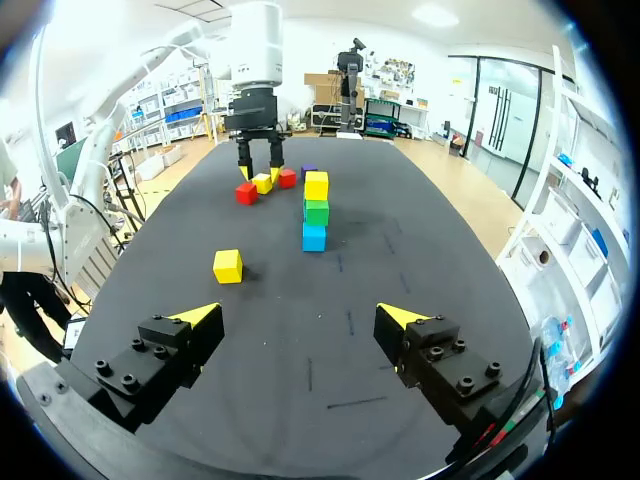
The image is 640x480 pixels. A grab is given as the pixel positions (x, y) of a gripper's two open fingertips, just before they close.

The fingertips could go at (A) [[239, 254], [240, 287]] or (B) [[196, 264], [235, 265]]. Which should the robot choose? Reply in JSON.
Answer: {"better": "A", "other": "finger_hits_object"}

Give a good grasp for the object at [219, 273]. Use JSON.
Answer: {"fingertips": [[212, 272], [250, 270]]}

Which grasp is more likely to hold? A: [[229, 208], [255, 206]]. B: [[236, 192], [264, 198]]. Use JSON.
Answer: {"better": "B", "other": "misses"}

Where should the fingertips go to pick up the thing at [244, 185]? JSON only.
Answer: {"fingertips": [[235, 198], [258, 198]]}

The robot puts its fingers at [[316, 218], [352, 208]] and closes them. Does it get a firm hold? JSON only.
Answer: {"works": false, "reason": "misses"}

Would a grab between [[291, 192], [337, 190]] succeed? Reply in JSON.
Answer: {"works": true}

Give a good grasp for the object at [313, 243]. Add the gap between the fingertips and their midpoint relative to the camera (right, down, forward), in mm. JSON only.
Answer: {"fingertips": [[293, 200], [339, 206]], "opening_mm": 63, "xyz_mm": [14, -40, 283]}

